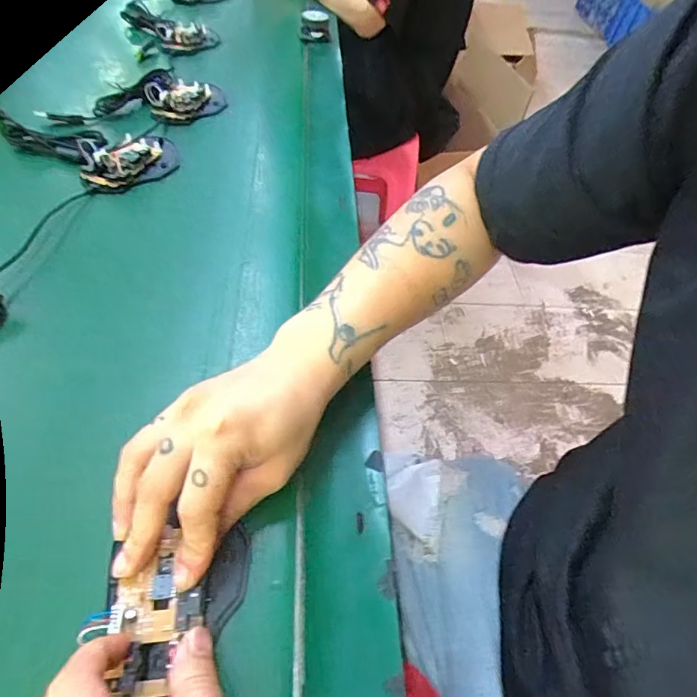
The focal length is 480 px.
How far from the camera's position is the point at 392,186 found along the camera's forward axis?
1.289 meters

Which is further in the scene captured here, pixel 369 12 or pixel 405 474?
pixel 369 12

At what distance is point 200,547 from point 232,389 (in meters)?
0.082

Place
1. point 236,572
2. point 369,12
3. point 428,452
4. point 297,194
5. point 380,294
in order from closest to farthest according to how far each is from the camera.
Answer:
point 236,572, point 380,294, point 297,194, point 369,12, point 428,452

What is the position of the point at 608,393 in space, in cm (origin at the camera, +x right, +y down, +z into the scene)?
(73.6, 12.6, 134.3)

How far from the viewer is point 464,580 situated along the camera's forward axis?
0.418m

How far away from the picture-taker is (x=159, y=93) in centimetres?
61.2

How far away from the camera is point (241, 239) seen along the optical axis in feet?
1.458

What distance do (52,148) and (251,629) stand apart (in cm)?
52.2

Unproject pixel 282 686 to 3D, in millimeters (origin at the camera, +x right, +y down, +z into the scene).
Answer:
(-34, 175, 246)

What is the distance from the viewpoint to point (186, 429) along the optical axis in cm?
25.1

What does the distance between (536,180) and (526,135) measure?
0.035 metres

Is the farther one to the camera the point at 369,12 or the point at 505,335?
the point at 505,335

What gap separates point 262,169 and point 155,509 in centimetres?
38.9

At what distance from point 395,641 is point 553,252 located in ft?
0.863

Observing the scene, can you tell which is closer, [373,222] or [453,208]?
[453,208]

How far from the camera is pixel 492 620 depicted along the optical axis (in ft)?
1.304

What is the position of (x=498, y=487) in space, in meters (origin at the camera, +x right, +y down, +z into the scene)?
(0.146, 0.135, 0.463)

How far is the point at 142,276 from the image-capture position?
16.13 inches

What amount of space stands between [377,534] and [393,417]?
0.947 meters

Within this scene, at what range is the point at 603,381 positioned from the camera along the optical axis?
1.372 m

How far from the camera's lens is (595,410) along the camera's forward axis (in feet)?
4.266

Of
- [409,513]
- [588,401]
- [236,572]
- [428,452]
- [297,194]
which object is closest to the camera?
[236,572]
